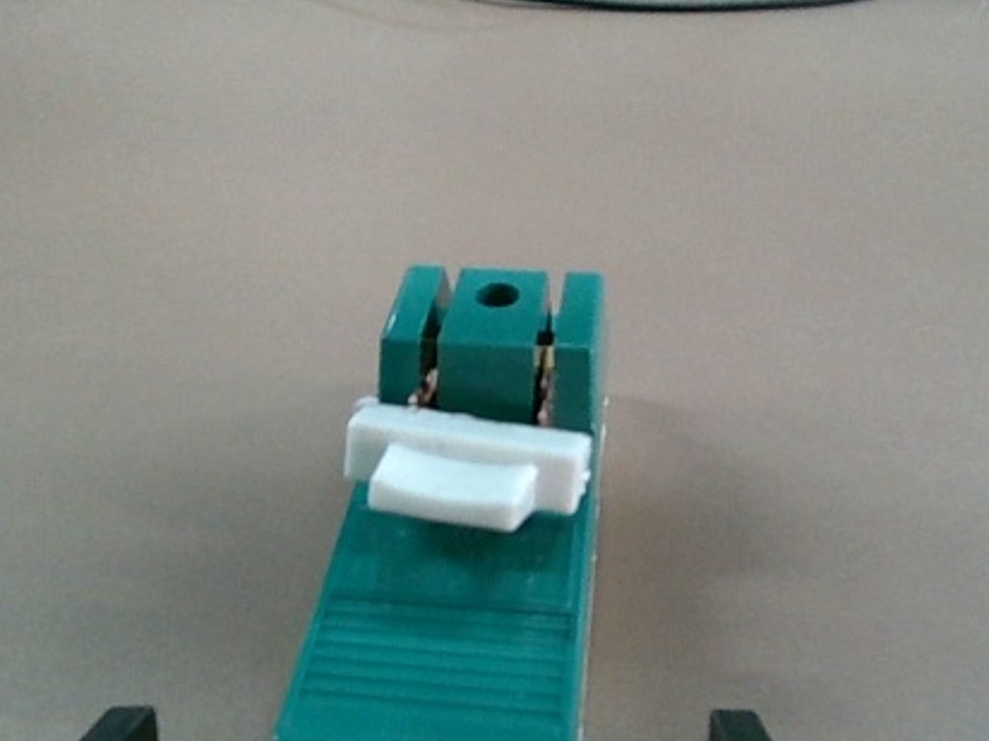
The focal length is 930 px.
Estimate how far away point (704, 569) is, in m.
0.187
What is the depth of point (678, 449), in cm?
21.5
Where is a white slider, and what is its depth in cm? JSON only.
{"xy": [438, 466], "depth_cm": 14.1}
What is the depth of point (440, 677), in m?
0.135
